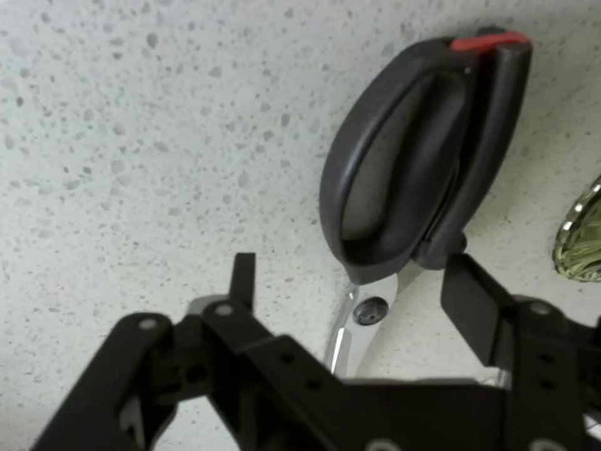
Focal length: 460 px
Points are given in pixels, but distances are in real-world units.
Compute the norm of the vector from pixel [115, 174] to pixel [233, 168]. 41 millimetres.
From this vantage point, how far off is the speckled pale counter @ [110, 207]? 160 millimetres.
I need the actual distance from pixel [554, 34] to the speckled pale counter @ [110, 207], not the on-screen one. 174 millimetres.
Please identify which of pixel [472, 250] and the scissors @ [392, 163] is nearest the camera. The scissors @ [392, 163].
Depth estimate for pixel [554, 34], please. 177 millimetres.
